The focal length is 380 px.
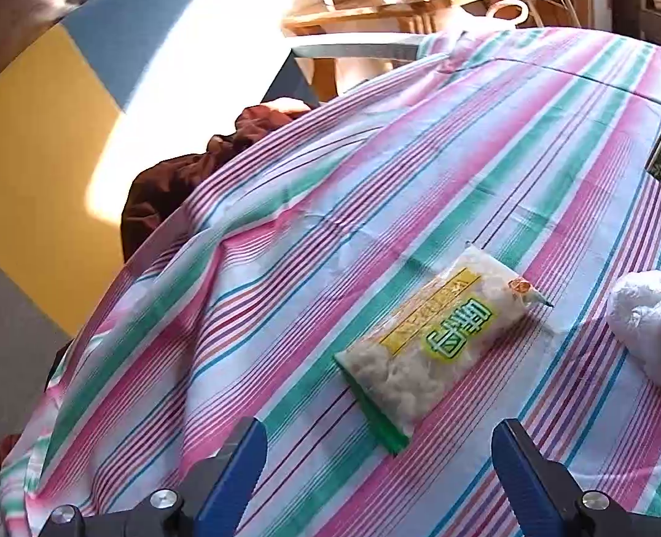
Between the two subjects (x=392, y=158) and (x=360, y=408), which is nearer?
(x=360, y=408)

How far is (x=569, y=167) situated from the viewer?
0.769 feet

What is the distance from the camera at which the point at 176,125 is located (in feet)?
2.263

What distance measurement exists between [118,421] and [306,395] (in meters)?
0.145

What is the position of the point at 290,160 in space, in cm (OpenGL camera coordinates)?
(-3.4, 8.9, -30.1)

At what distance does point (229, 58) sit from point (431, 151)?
628 mm

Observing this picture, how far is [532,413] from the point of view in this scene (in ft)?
0.470

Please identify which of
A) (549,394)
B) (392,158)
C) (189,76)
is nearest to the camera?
(549,394)

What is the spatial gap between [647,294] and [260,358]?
209 millimetres

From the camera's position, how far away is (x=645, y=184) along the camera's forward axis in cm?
20.1

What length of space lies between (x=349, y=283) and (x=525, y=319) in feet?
0.344

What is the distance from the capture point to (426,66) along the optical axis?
0.436m

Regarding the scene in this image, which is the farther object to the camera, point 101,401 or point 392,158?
point 392,158

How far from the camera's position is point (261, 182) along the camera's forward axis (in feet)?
0.930

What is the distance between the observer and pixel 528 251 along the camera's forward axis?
0.200 meters

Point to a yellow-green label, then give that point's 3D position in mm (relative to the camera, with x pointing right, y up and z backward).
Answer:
(436, 346), at (46, -34, -157)

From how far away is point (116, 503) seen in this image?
0.179 meters

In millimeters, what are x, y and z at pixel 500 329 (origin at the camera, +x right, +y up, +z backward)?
(76, -26, -156)
